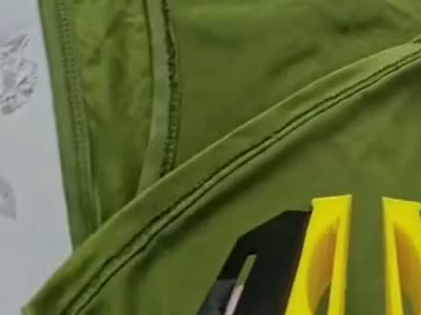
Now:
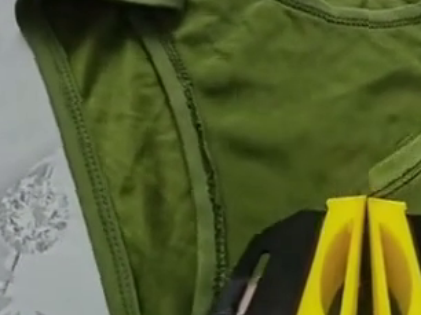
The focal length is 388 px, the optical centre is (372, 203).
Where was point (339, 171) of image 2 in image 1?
[291, 68]
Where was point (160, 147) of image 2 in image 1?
[128, 28]
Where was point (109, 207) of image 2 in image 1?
[75, 75]
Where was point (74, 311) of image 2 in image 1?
[29, 172]
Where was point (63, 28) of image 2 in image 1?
out of view
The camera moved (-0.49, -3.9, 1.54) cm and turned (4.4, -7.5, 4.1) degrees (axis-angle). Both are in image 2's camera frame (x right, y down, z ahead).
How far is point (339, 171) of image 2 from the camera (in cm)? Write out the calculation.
In image 1: (291, 68)
Lens distortion: too large to triangulate
Depth by eye: about 19.3 cm
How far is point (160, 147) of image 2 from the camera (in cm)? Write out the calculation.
In image 1: (128, 28)
Lens distortion: too large to triangulate
Depth by eye: about 15.8 cm
